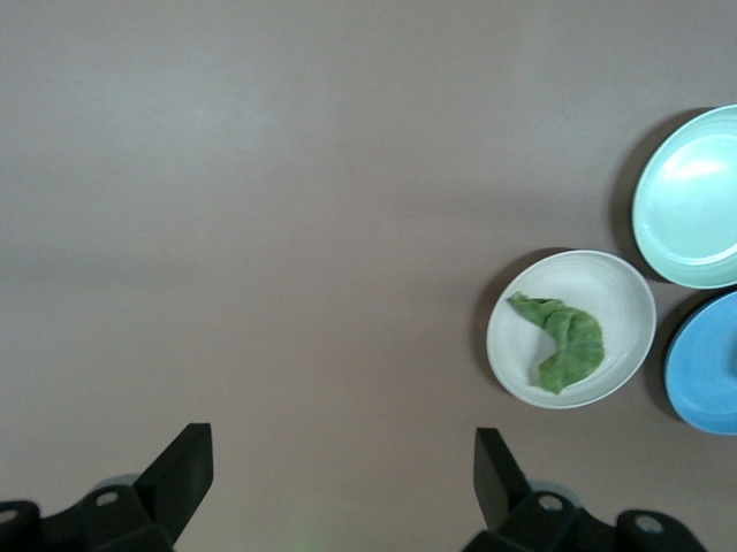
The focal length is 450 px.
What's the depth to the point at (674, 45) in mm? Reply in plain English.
460 mm, roughly.
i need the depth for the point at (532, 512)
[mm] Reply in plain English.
About 101 mm from the camera.
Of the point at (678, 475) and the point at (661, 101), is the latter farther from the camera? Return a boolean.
false
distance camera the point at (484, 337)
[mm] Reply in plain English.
Approximately 542 mm.
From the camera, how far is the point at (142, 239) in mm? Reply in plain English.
The depth is 494 mm.
